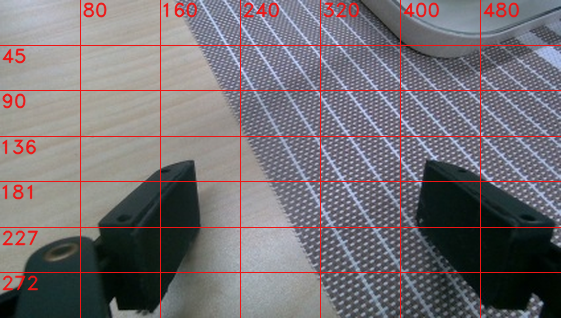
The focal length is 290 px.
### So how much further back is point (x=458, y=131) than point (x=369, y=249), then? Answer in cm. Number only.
2.4

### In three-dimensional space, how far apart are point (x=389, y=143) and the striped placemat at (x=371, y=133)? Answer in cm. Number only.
0.9

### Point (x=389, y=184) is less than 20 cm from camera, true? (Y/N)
Y

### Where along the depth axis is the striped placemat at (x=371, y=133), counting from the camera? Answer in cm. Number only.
12.0

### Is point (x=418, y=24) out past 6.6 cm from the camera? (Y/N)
Y

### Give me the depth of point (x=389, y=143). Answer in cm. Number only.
11.7

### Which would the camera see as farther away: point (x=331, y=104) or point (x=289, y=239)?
point (x=331, y=104)

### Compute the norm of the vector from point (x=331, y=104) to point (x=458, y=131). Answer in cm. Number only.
5.5

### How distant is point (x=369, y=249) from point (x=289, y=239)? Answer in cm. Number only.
2.7

